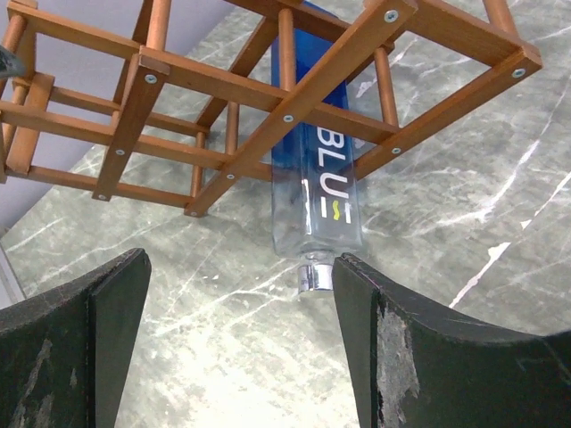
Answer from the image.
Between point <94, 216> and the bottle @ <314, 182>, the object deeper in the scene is point <94, 216>.
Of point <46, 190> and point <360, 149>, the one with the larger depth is point <46, 190>.
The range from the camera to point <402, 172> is 42.1 cm.
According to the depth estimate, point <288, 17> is 32.8 cm from the camera.
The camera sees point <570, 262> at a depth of 34.9 cm.
